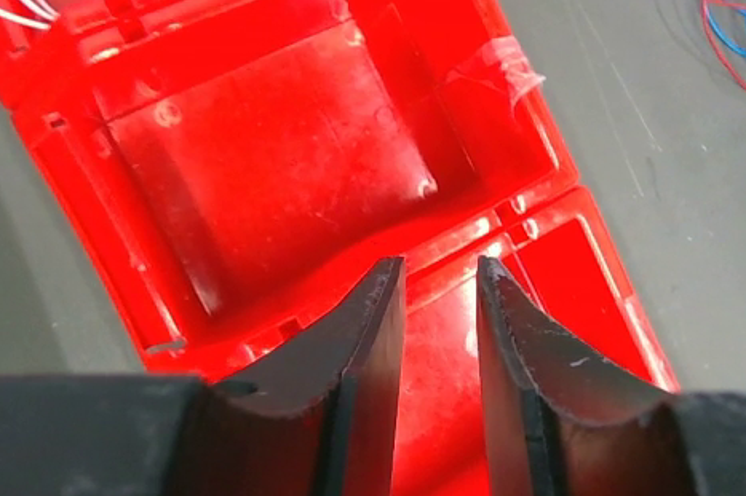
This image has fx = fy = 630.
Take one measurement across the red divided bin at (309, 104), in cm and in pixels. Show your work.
True size ≈ 17.3 cm
Opposite edges: (128, 328), (553, 123)
Size in pixels = √((553 − 128)² + (328 − 123)²) = 472 px
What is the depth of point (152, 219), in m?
0.265
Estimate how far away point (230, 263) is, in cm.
27.8
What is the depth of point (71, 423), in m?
0.033
